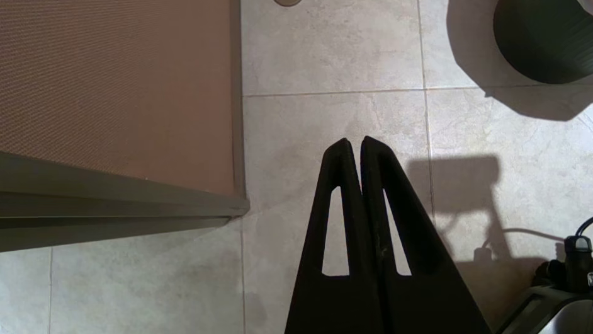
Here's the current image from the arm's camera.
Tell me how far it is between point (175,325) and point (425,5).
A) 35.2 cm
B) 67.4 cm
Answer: B)
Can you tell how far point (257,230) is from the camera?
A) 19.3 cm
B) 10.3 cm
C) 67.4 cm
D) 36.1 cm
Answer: C)
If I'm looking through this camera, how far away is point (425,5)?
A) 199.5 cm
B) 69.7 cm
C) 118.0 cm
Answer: B)
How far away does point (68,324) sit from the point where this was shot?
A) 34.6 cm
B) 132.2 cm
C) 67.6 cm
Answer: C)
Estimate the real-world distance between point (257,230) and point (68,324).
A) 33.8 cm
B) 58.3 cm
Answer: A)
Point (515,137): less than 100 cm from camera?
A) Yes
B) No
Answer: A)
